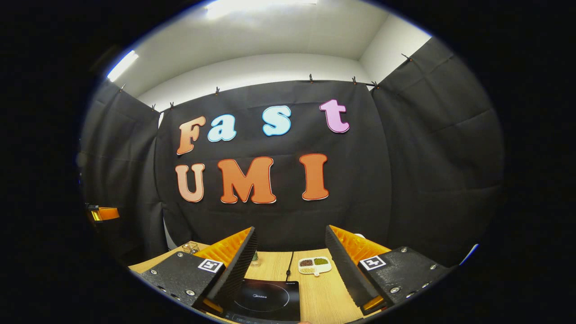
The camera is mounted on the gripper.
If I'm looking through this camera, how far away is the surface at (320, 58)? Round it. 130 cm
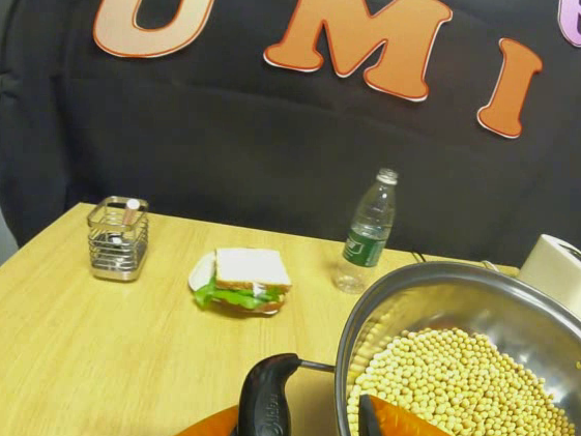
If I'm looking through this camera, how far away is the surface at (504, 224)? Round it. 80 cm
